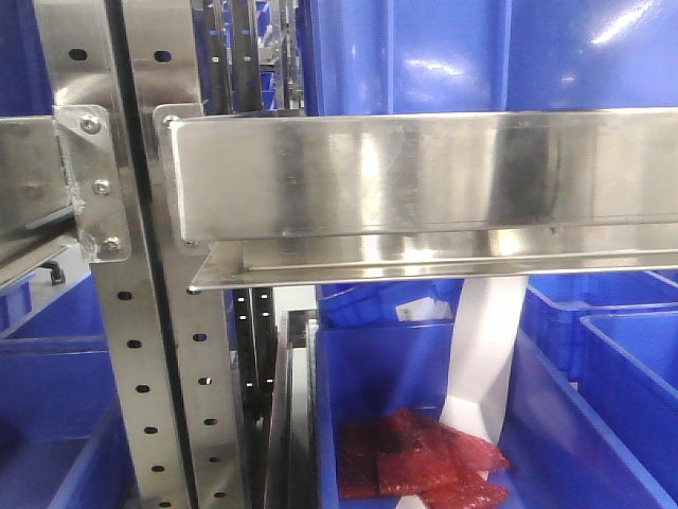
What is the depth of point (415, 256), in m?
0.349
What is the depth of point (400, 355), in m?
0.935
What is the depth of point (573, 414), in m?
0.689
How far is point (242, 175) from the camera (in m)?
0.298
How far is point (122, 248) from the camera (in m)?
0.437
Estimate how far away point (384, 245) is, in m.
0.347
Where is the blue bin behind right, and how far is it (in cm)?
(553, 312), 103.7 cm
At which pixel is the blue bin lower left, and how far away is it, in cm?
(61, 419), 91.3 cm
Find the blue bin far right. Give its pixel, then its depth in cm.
(628, 362), 83.3 cm
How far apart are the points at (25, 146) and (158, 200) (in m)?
0.103
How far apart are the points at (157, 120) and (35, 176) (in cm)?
10.4
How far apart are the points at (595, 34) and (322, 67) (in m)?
0.164
